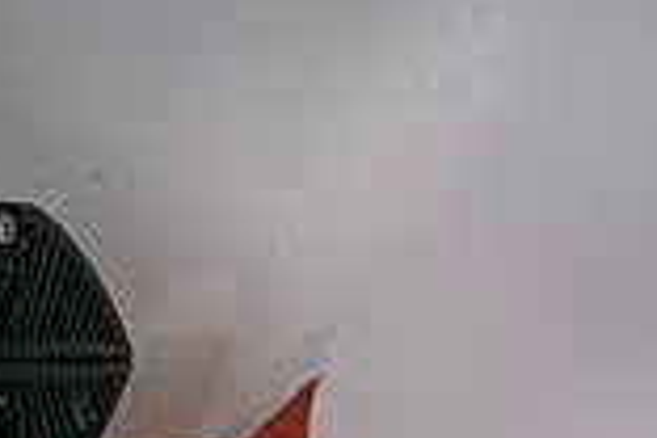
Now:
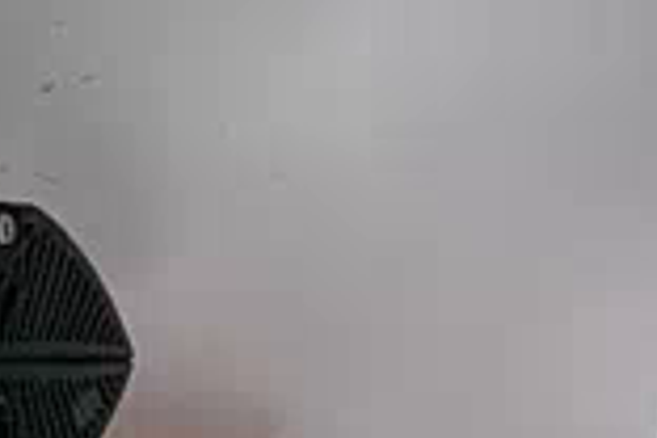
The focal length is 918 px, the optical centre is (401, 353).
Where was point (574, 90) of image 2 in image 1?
[490, 328]
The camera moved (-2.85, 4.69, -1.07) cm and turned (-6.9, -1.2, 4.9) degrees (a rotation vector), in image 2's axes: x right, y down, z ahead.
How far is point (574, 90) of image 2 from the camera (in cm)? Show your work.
Same point in image 1: (490, 328)
Lens distortion: small
Corrected for the turn = (490, 328) rotated by (6.9, 1.2, -4.9) degrees = (503, 208)
Disparity in y = 208 - 90 = 118 px
Pixels from centre = 208 - 353 = -145 px
Depth = (focal length · move down - pixels from centre · move ahead) / disparity = (918 · 4.69 - (-145) · (-1.07)) / 118 = (4305.42 - 155.15) / 118 = 4150.27 / 118 = 35.2 cm
